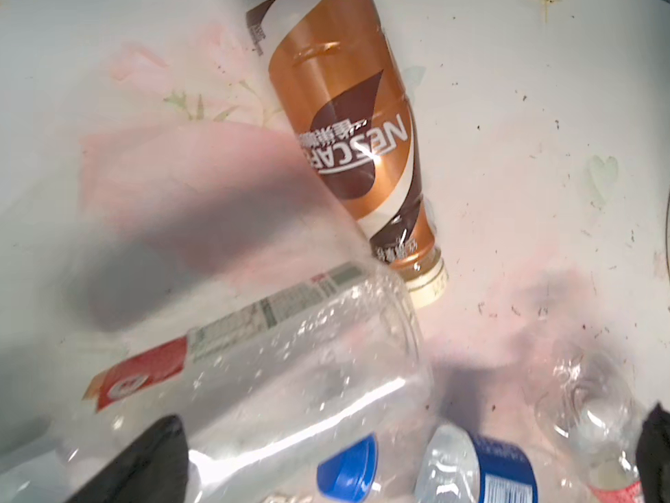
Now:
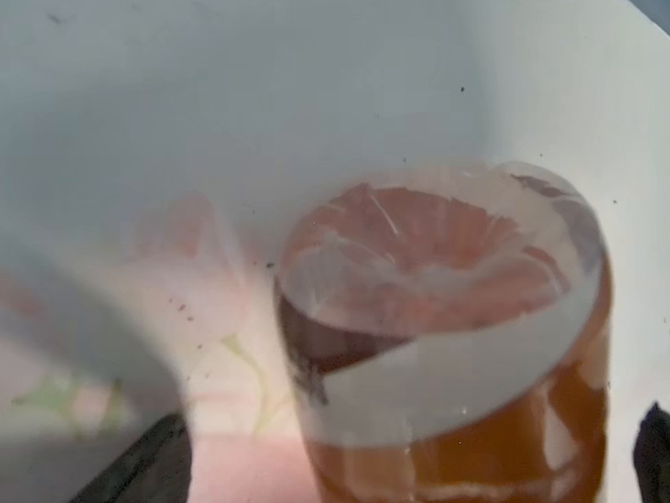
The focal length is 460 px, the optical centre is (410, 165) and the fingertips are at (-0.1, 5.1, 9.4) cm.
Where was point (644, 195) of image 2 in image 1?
[478, 14]
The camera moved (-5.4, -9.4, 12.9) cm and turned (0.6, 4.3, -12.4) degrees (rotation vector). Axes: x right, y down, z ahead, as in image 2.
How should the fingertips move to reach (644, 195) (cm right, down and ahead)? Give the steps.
In image 1: (478, 14)
Lens distortion: small
Corrected for the turn = (478, 14) rotated by (-0.6, -4.3, 12.4) degrees = (473, 35)
Disparity in x = 473 − 644 = -171 px
Pixels from centre = 473 − 410 = 63 px
Depth = (focal length × move right − pixels from centre × move ahead) ÷ disparity = (460 × (-5.4) − 63 × 12.9) ÷ (-171) = (-2484 − 812.7) ÷ (-171) = -3296.7 ÷ (-171) = 19.3 cm
Right of the camera = (x − centre x) × depth ÷ focal length = (644 − 410) × 19.3 ÷ 460 = 9.8 cm
Down from the camera = (y − centre y) × depth ÷ focal length = (195 − 165) × 19.3 ÷ 460 = 1.3 cm
From the fingertips = (right, down, depth) − fingertips = (9.8, 1.3, 19.3) − (-0.1, 5.1, 9.4) = (9.9, -3.8, 9.9) cm
Between the fingers? no
